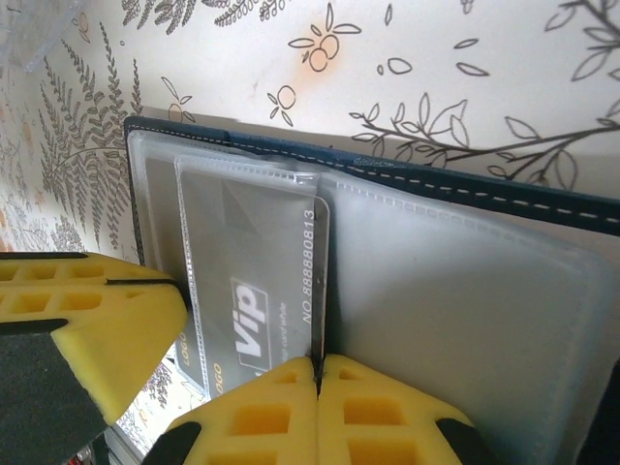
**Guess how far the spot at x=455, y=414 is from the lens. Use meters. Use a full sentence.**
The estimated depth of the spot at x=455, y=414 from the camera is 0.064 m.

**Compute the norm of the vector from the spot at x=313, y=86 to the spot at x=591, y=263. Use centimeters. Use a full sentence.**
The Euclidean distance from the spot at x=313, y=86 to the spot at x=591, y=263 measures 6.4 cm.

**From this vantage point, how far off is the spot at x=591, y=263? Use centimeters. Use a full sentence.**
The spot at x=591, y=263 is at a depth of 5.6 cm.

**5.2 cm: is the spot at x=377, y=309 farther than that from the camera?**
yes

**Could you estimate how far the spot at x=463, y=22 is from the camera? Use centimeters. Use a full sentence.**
In this image, the depth of the spot at x=463, y=22 is roughly 6.4 cm.

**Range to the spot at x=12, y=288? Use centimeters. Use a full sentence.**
From the lens, the spot at x=12, y=288 is about 10.8 cm away.

